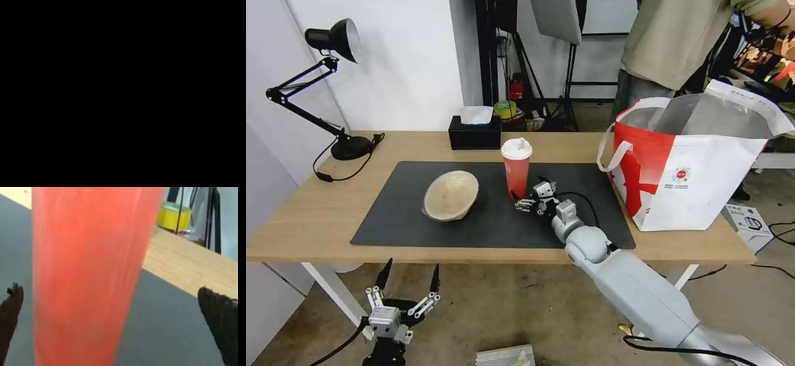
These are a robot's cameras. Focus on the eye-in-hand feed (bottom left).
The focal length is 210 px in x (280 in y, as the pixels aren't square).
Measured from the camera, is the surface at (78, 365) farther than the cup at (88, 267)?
Yep
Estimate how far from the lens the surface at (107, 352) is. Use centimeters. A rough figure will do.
14 centimeters
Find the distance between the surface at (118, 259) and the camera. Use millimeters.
103 millimeters
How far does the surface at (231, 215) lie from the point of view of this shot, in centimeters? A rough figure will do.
234 centimeters
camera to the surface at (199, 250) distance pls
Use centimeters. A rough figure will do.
50 centimeters
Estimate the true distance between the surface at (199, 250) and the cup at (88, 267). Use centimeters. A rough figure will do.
44 centimeters
